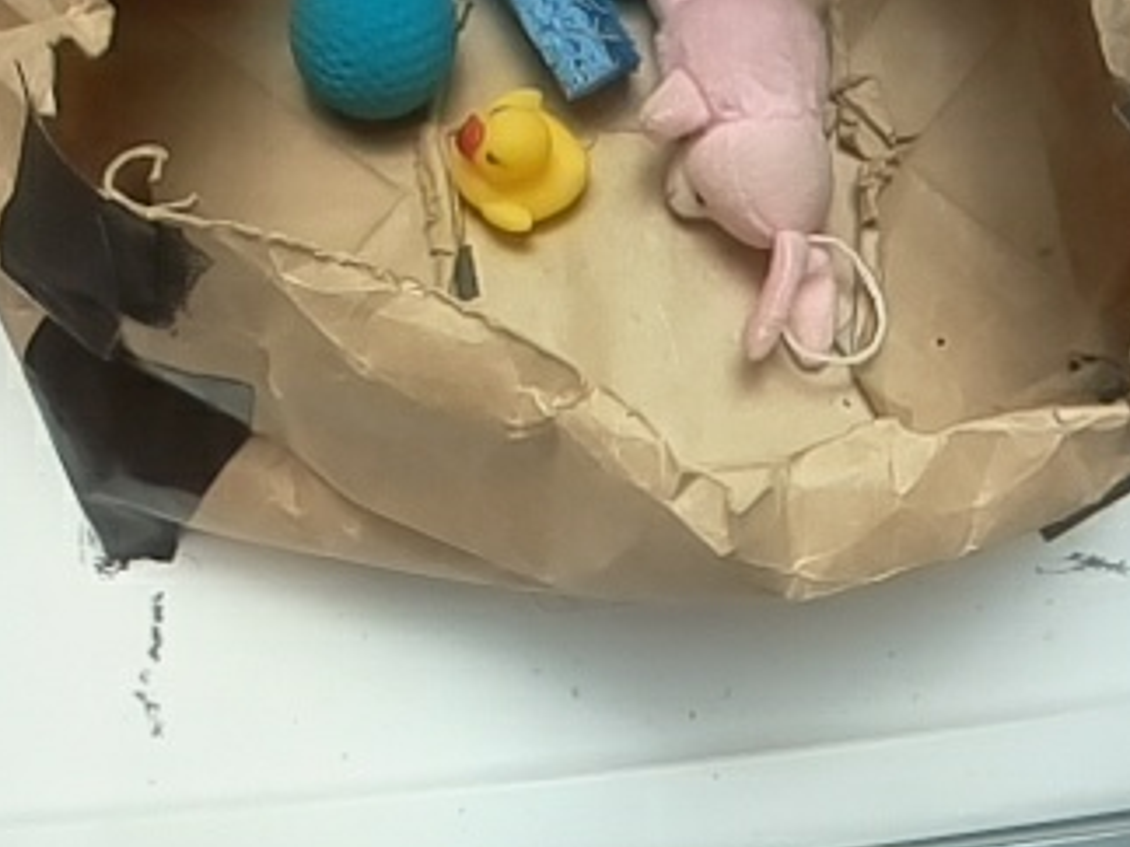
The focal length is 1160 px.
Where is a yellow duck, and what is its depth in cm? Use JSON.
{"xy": [512, 155], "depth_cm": 27.7}
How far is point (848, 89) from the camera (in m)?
0.301
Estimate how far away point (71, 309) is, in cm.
20.0
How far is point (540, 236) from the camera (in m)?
0.300
